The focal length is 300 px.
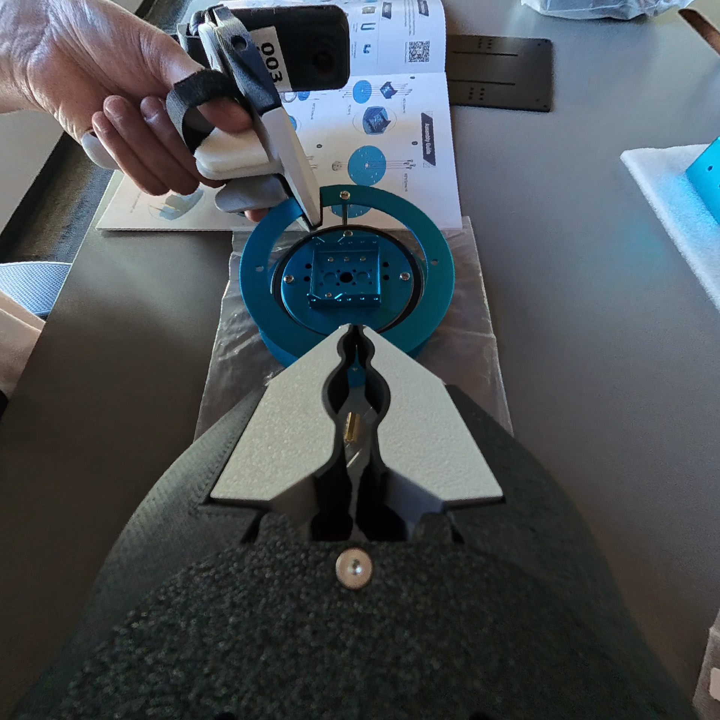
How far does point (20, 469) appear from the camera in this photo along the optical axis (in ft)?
0.551

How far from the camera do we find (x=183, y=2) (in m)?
2.219

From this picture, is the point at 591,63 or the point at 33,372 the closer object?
the point at 33,372

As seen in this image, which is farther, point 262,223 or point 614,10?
point 614,10

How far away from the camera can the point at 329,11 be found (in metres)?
0.211

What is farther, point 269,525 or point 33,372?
point 33,372

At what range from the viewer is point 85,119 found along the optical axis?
18.3 centimetres

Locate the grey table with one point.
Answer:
(584, 272)

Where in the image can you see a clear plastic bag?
(467, 350)

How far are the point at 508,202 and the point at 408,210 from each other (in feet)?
0.325

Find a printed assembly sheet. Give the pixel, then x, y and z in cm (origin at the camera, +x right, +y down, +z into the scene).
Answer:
(389, 128), at (2.7, -21.0, 27.5)

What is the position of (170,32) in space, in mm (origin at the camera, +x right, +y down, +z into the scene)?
(-1278, -2205, 2036)

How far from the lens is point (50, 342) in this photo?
0.201m

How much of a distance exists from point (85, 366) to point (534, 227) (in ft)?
1.052

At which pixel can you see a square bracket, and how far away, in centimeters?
(362, 290), 17.9 centimeters

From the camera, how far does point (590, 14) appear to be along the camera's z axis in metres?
0.332

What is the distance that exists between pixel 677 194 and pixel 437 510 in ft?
1.011

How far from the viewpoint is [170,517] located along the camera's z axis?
61mm

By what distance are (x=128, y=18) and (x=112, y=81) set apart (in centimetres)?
3.4

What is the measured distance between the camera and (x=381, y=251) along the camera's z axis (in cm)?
19.1

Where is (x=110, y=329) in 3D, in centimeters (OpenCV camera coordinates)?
(-16.8, -2.0, 20.3)
